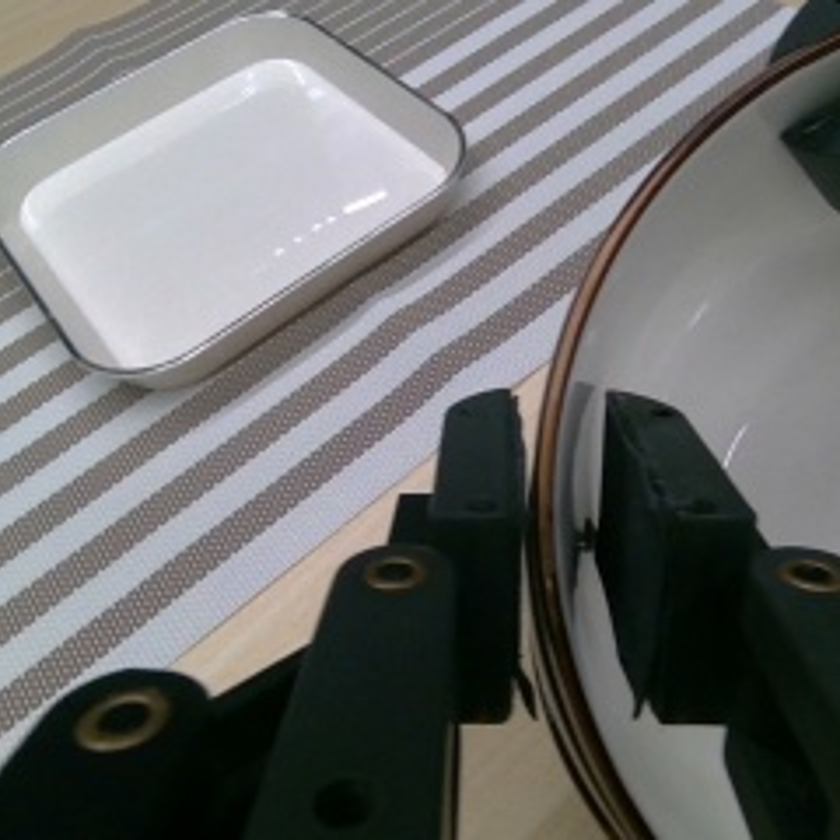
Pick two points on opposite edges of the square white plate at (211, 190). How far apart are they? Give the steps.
True size ≈ 15.3 cm
Edges: (40, 303), (384, 74)
Size in pixels = √((384 - 40)² + (303 - 74)²) = 413 px
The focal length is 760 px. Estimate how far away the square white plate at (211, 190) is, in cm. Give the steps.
Distance from the camera = focal length · true size / size in pixels = 760 · 15.3 / 413 = 28.2 cm
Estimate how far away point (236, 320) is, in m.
0.240
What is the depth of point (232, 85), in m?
0.326
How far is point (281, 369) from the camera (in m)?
0.246
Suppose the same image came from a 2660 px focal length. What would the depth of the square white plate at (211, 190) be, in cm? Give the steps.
Distance from the camera = focal length · true size / size in pixels = 2660 · 15.3 / 413 = 98.5 cm
